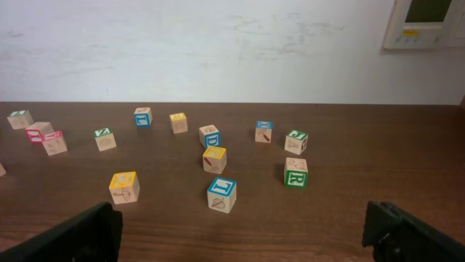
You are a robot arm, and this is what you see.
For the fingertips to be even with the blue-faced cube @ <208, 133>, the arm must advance 319 millimeters.
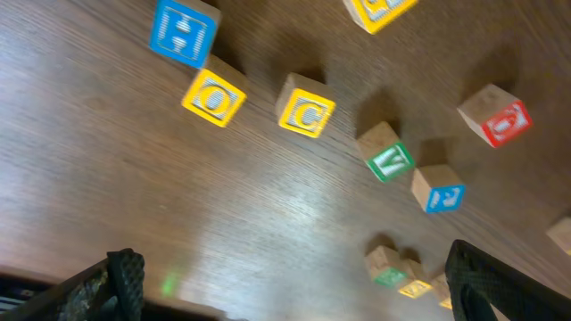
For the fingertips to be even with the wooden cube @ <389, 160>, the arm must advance 132 millimeters.
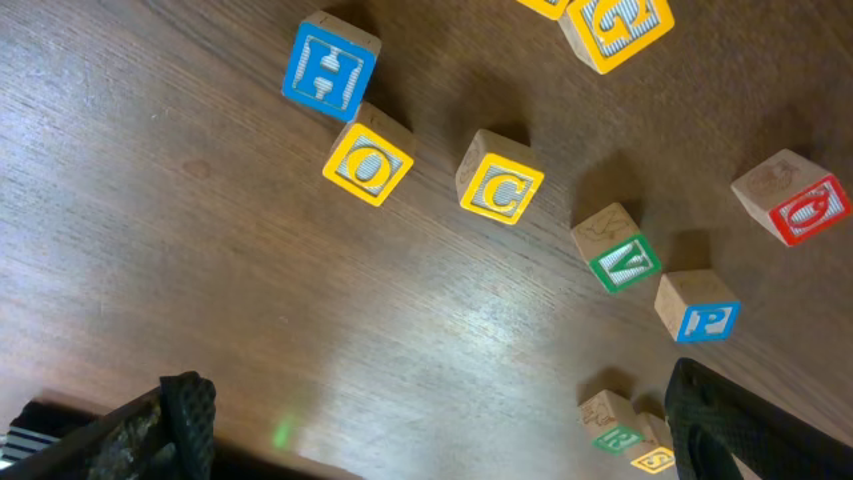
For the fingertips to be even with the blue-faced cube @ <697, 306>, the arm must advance 131 millimeters.
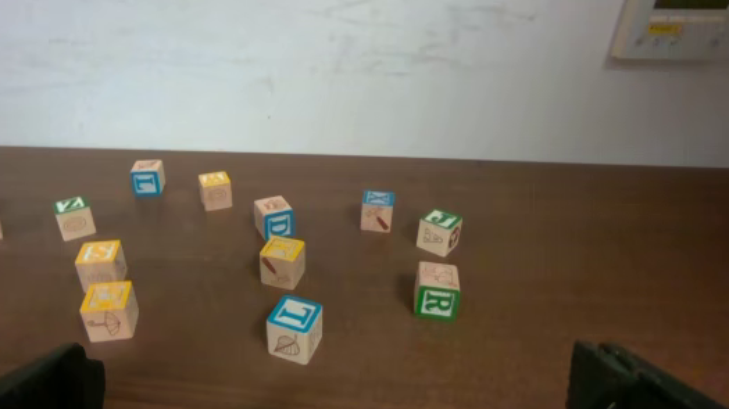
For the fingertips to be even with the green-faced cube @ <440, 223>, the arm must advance 308 millimeters.
